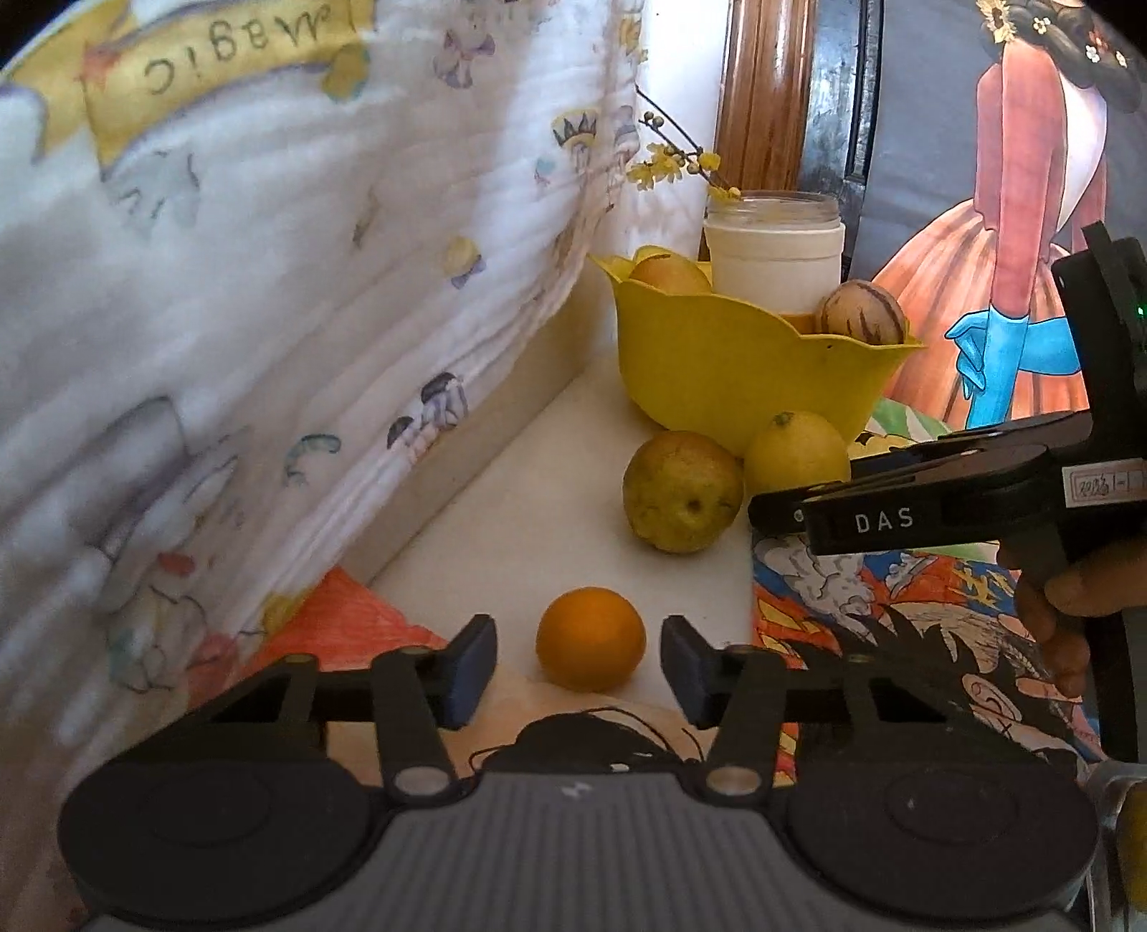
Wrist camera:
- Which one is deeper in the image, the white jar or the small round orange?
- the white jar
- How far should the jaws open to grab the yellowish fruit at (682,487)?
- 1.9 inches
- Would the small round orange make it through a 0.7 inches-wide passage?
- no
